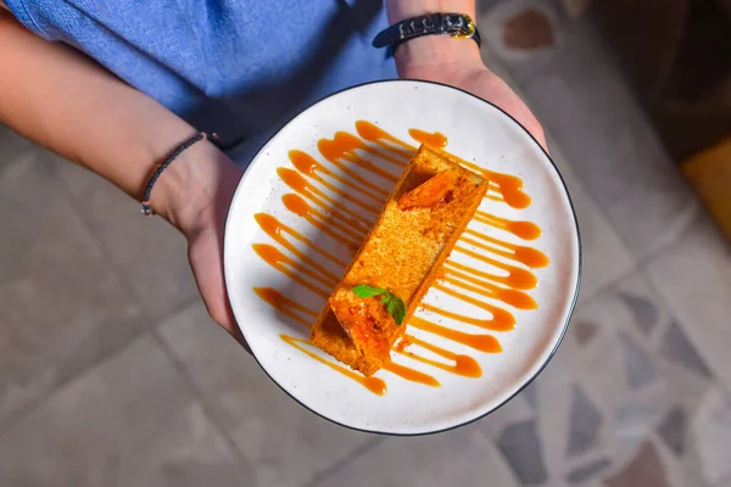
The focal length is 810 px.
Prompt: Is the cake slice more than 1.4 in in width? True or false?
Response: true

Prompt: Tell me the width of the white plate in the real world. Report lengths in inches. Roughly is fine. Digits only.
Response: 10

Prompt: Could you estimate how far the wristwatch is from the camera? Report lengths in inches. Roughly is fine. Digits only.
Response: 23

